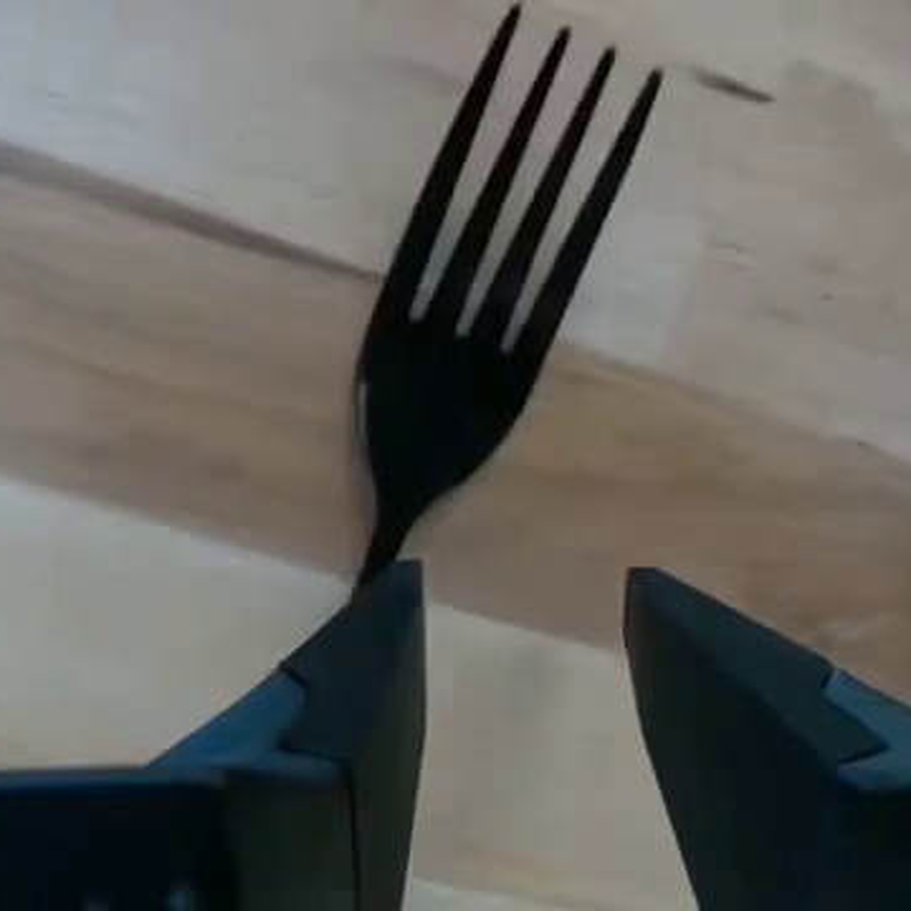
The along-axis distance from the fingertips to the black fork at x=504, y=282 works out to 0.017 m.
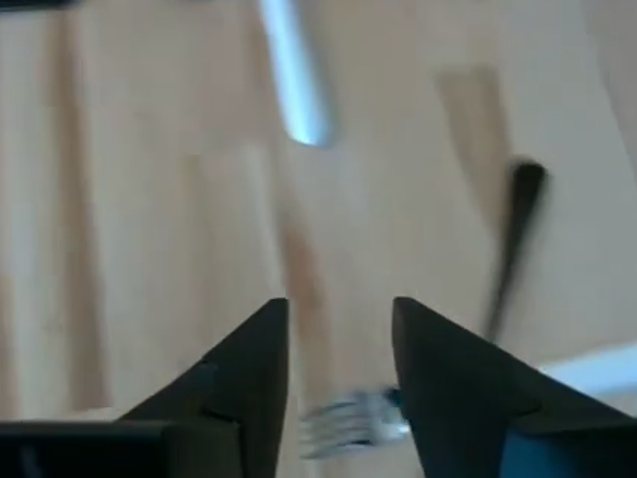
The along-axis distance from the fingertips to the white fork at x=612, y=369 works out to 0.089 m.
